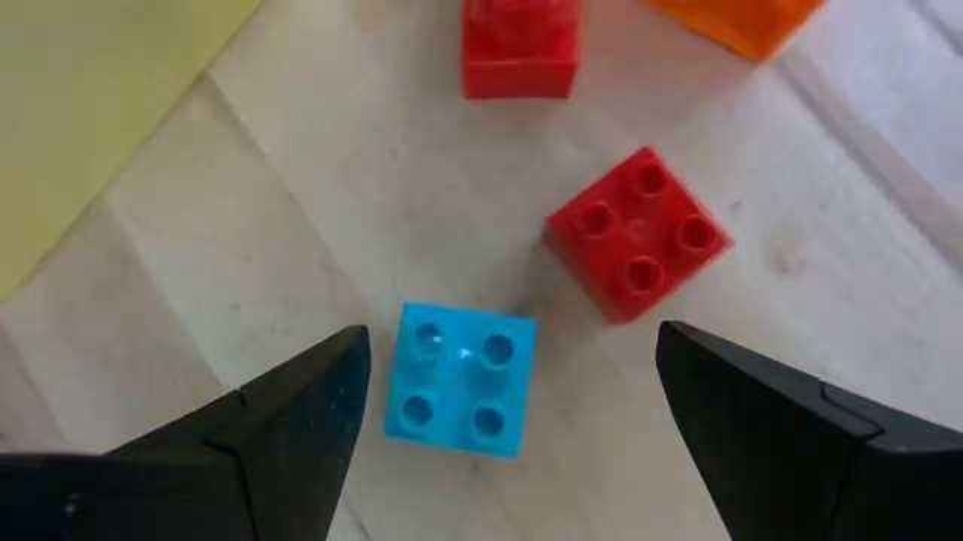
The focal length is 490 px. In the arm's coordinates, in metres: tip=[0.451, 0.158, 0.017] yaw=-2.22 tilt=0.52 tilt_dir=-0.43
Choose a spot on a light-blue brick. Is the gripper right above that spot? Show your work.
Light-blue brick: at (455, 377)
Spot straight below the gripper: (526, 350)
Error right in the picture ≈ -0.015 m
Error up in the picture ≈ -0.006 m
Picture right, in the arm's axes = (cos(yaw), sin(yaw)) = (cos(-2.22), sin(-2.22)) = (-0.605, -0.797)
Picture up, in the arm's axes = (-sin(yaw), cos(yaw)) = (0.797, -0.605)
Move = error right * picture right + error up * picture up = -0.015 * (-0.605, -0.797) + (-0.006) * (0.797, -0.605) = (0.004, 0.016) m
Target = tip + move = (0.451, 0.158) + (0.004, 0.016) = (0.455, 0.174) m
Distance to move = sqrt(0.004^2 + 0.016^2) = 0.016 m
Lined up (within 0.02 m)? 0.016 < 0.02, so yes
